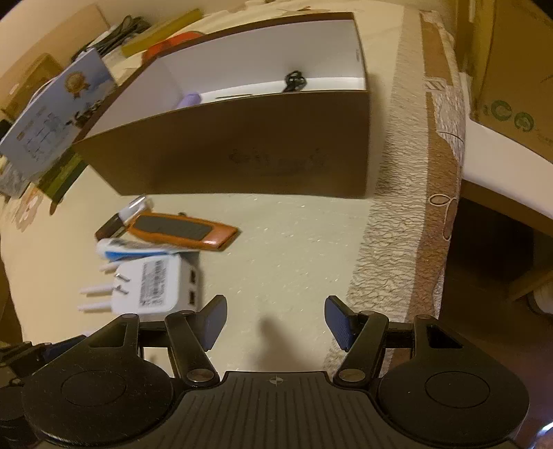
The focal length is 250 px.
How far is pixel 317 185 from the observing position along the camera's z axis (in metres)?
0.24

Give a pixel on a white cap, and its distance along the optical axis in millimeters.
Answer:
(122, 214), 294 millimeters

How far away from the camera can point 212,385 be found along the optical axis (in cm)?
5.5

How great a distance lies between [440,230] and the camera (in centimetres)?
21.1

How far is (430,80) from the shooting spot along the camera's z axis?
1.011 feet

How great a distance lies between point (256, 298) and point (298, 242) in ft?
0.21

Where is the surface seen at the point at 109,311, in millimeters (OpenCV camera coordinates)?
(-199, 86, 255)

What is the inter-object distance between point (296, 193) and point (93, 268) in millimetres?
288

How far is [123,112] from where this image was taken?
31.5cm

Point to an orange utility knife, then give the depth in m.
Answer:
[179,230], 0.259 m

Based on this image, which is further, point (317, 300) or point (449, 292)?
point (449, 292)

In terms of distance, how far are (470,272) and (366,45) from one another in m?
0.66

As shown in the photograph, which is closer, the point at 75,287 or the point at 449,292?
the point at 75,287

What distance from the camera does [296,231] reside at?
246 millimetres

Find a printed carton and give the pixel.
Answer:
(52, 128)

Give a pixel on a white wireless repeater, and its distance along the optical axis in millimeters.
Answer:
[152, 287], 214 millimeters

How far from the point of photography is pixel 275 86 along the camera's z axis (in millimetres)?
376

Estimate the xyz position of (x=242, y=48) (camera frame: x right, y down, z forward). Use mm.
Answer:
(-53, -305, 330)

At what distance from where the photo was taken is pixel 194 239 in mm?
252

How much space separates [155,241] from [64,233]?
0.26 meters

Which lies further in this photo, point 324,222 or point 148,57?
point 148,57
